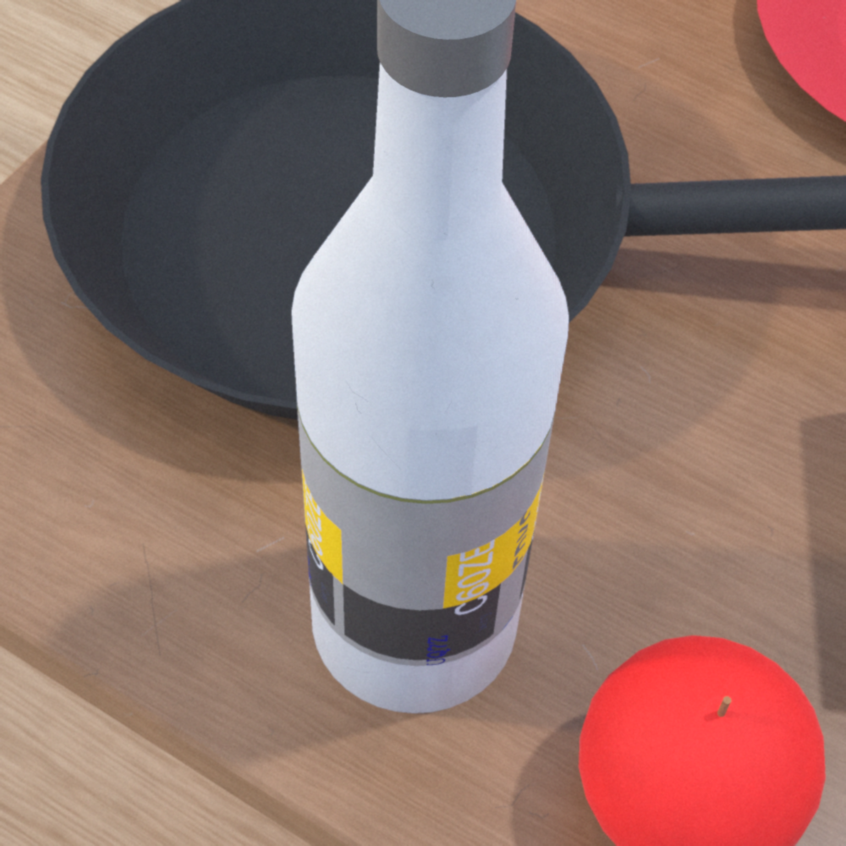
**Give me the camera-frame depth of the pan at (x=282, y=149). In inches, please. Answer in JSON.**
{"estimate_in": 28.3}

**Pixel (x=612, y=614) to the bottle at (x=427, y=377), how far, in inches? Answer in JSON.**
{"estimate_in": 8.5}

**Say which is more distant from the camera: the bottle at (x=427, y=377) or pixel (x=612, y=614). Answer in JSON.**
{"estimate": "pixel (x=612, y=614)"}

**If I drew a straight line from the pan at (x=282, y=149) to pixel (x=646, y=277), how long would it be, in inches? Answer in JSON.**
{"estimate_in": 6.8}

